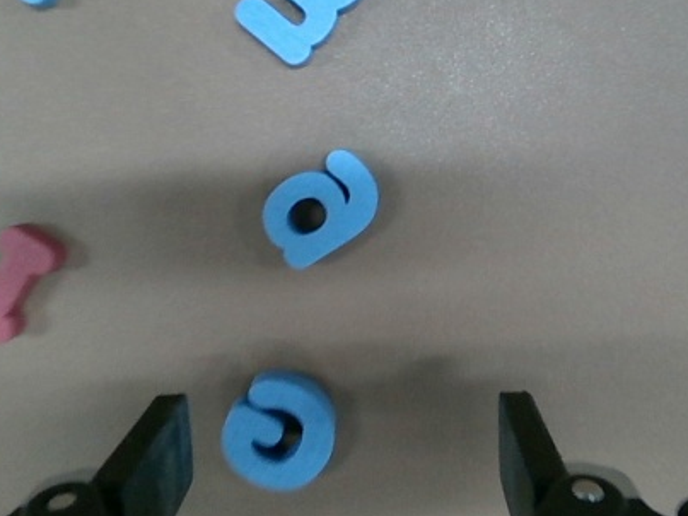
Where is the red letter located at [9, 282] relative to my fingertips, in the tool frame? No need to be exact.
Left 10 centimeters, up 3 centimeters, forward 2 centimeters
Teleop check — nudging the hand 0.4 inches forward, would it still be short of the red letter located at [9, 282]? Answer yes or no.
Yes
